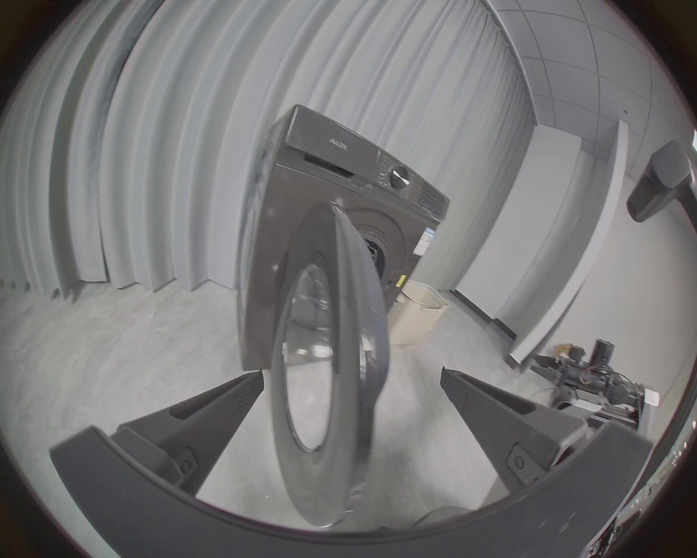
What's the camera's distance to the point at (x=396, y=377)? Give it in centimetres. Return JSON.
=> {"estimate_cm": 89.6}
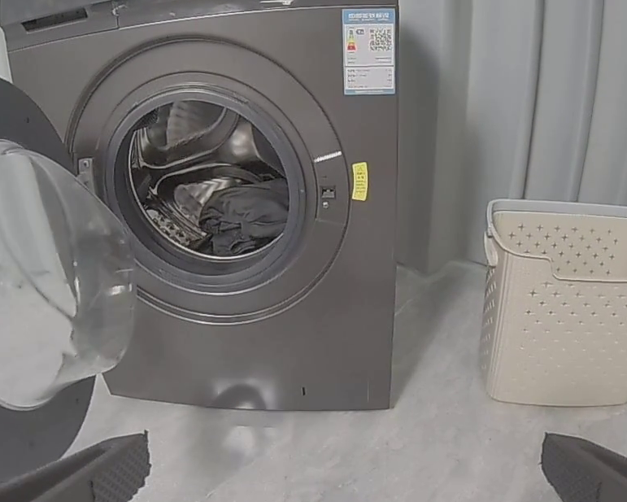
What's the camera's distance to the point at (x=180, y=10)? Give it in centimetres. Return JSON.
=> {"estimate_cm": 48.6}
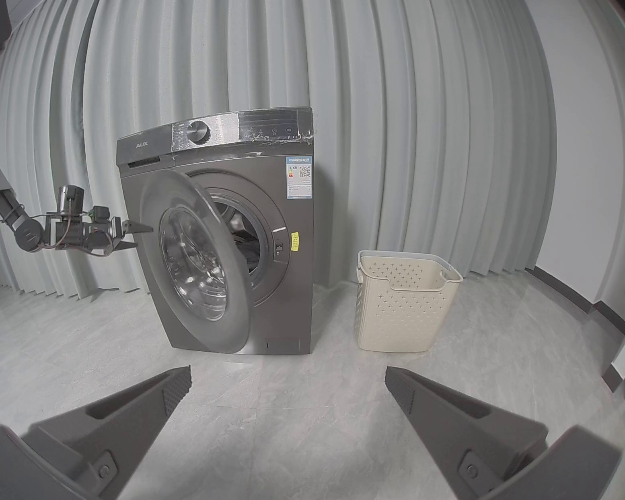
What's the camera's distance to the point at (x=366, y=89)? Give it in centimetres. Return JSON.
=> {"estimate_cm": 91.8}
